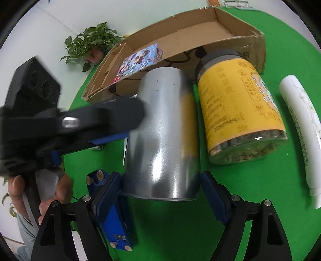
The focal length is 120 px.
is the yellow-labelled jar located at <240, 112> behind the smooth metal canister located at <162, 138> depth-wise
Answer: No.
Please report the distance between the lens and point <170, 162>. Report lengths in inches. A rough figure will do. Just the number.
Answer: 4
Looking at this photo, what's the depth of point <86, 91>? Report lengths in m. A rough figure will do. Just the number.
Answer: 0.31
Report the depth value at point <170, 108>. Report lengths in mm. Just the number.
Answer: 113
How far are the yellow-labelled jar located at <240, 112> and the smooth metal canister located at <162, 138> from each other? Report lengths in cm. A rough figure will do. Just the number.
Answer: 7
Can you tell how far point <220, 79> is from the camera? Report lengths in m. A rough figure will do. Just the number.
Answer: 0.09
